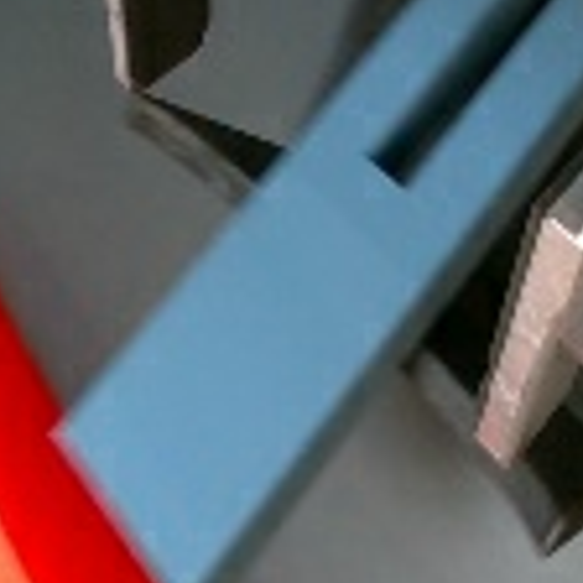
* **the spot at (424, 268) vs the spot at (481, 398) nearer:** The spot at (481, 398).
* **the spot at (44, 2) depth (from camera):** 32cm.
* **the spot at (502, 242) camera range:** 21cm.
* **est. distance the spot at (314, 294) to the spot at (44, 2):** 21cm.
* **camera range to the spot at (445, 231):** 17cm.
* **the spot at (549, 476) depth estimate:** 15cm.
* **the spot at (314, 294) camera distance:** 16cm.
